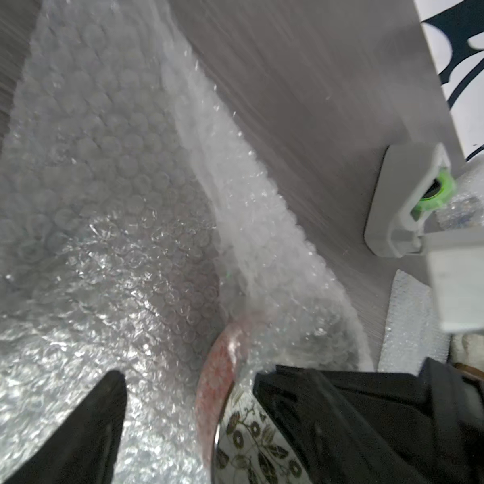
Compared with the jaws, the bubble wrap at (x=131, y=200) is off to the left.
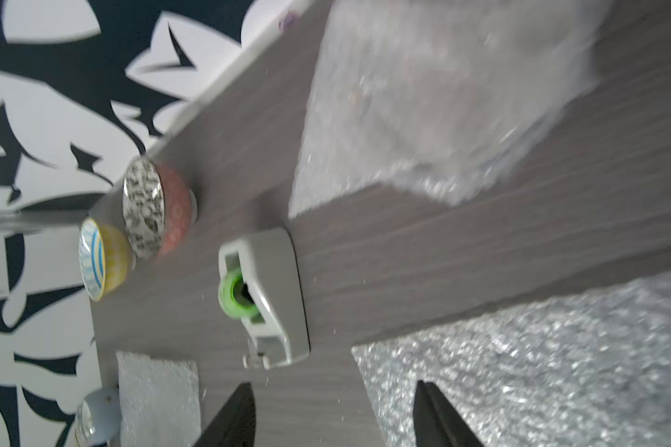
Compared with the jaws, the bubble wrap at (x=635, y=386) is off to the right.
